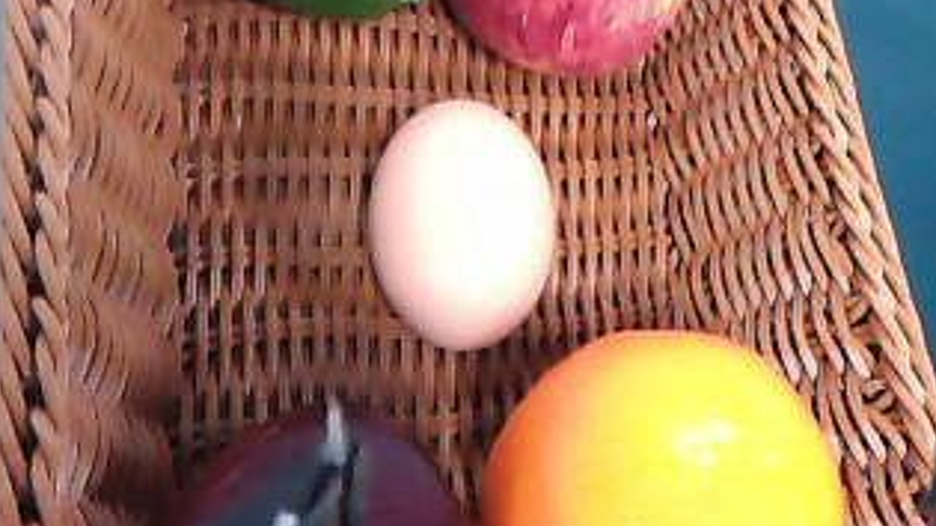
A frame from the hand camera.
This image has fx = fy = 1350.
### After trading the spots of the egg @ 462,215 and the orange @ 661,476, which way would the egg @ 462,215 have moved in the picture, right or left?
Right.

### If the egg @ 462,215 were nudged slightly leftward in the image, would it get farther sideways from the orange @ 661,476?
Yes.

